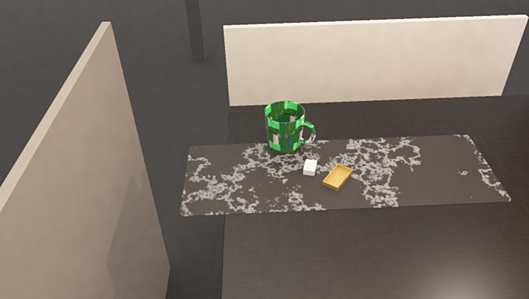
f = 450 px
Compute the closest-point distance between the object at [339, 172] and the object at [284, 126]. 3in
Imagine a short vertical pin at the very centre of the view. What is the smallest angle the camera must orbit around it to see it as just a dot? 52 deg
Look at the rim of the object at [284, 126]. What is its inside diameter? 3in
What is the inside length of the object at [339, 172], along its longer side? 3in
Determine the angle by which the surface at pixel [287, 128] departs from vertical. 3 deg
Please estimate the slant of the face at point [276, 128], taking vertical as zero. 3 deg
